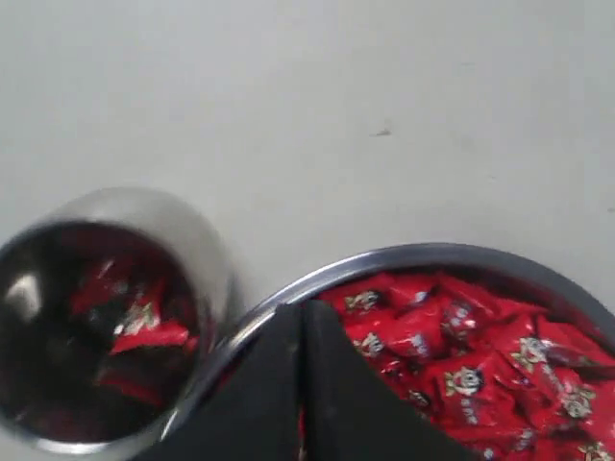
From the surface at (120, 370), how far is the surface at (537, 157)?

roughly 20.5 centimeters

Between the surface at (460, 182) and the surface at (120, 370), which is at greater depth?

the surface at (460, 182)

How far off is the surface at (537, 157) from whoever took this picture?

roughly 22.9 centimeters

How far does the camera sit from the surface at (249, 68)?

roughly 20.7 centimeters

what is distance of the surface at (413, 317) to the camera

roughly 20.9 centimeters

Taking 11 centimeters as the threshold, is the surface at (396, 218) beyond it from the camera? (yes/no)

yes

Give me the range from the camera to the surface at (535, 46).

roughly 22.1 centimeters

